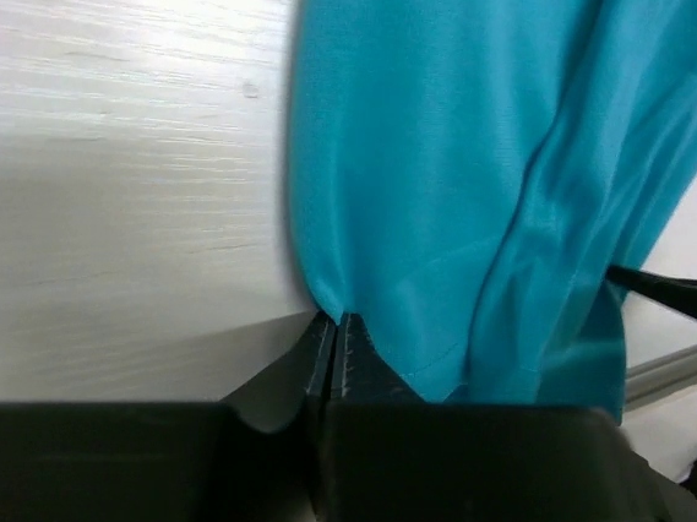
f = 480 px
**Question:** Would you say the spot at pixel [292, 400] lies more than 20 cm from where the camera is? True or false?
**Answer:** false

**Question:** How far would I have to move to get from the spot at pixel [680, 478] to the spot at pixel [192, 267] in a straight line?
**Answer:** 45.6 cm

**Question:** Please estimate how far the spot at pixel [413, 271] lies from the spot at pixel [363, 210].
**Answer:** 2.8 cm

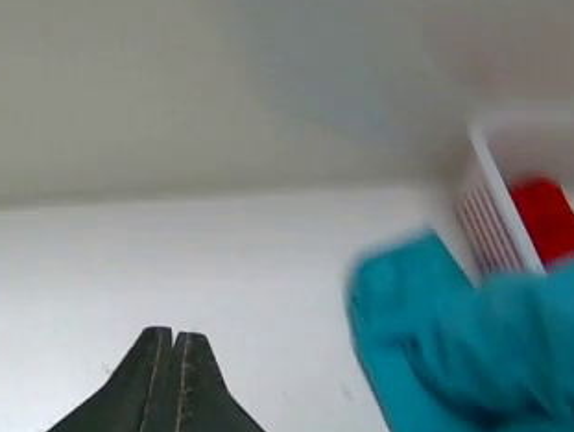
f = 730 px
**Question:** Would you say the spot at pixel [528, 148] lies more than 200 cm from where the camera is? True or false?
**Answer:** false

**Question:** How far would I have to move to get from the spot at pixel [307, 80] to the spot at pixel [355, 181] in a straight line?
**Answer:** 17.9 cm

**Question:** Please estimate how far the spot at pixel [91, 338] lies from the spot at pixel [397, 373].
**Answer:** 27.3 cm

